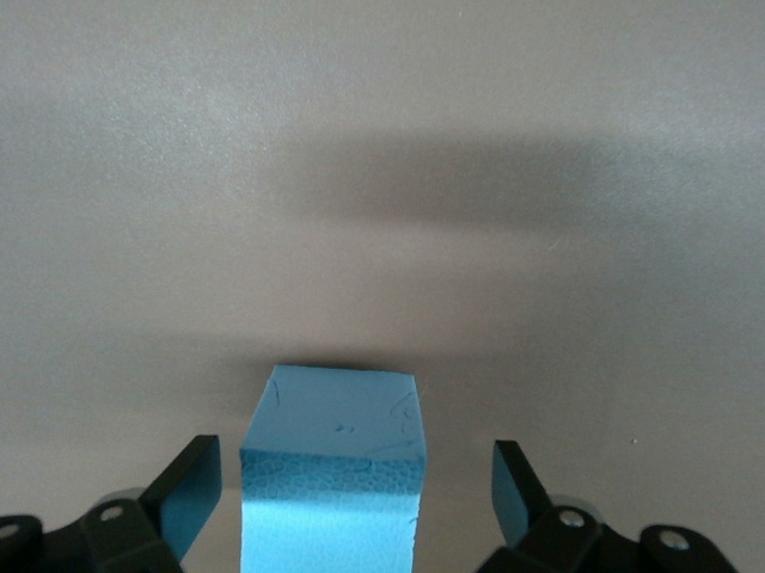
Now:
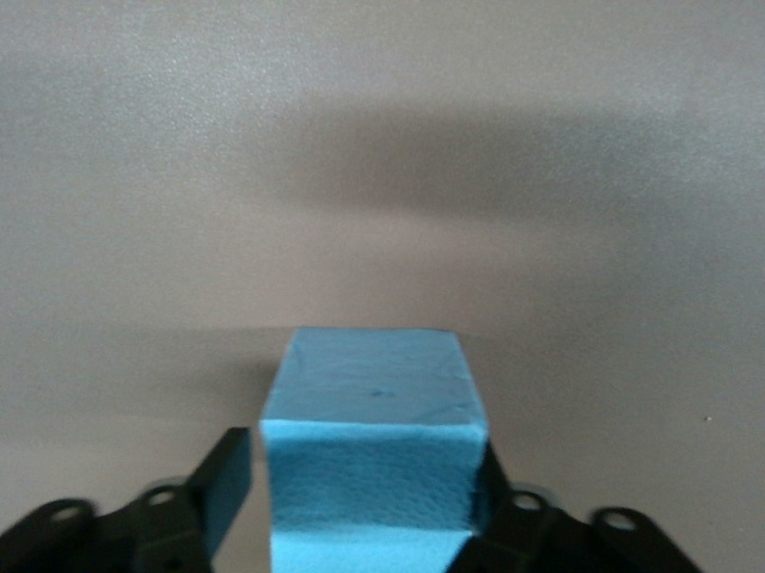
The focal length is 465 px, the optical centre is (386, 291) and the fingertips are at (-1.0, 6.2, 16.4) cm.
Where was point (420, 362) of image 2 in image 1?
[380, 401]
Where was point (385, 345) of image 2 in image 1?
[352, 384]
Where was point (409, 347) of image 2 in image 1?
[372, 388]
